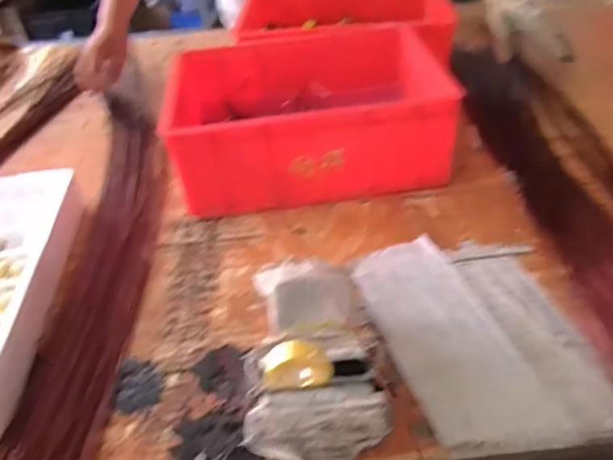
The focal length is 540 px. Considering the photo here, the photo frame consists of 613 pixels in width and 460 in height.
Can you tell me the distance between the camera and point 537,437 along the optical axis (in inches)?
19.55

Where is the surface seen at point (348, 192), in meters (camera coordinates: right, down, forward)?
(0.060, -0.054, 0.781)

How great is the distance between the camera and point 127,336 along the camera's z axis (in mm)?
628

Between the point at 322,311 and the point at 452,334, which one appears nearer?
the point at 322,311

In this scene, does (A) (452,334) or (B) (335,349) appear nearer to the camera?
(B) (335,349)

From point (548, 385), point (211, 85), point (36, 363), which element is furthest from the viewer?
point (211, 85)

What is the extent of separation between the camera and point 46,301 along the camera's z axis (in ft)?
2.13

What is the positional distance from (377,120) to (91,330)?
1.452ft

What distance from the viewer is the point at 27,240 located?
69.9 centimetres

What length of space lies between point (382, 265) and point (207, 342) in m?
0.23

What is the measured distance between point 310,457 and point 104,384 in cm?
28.8

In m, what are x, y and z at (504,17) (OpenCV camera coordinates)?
(0.353, -0.379, 0.968)

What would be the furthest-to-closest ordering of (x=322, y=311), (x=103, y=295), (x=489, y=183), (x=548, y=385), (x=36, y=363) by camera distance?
(x=489, y=183)
(x=103, y=295)
(x=36, y=363)
(x=548, y=385)
(x=322, y=311)

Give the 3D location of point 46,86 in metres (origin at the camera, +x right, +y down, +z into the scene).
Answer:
(-0.584, -0.322, 1.219)

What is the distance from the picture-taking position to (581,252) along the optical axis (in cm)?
66.7

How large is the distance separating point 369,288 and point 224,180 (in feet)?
0.85

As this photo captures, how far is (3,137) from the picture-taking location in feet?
3.46

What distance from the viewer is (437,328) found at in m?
0.59

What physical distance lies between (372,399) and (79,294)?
0.44m

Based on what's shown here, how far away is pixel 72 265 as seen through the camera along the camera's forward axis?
2.437 feet

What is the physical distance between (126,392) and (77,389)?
52 mm

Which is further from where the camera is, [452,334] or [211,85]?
[211,85]

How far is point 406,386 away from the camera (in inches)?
21.39
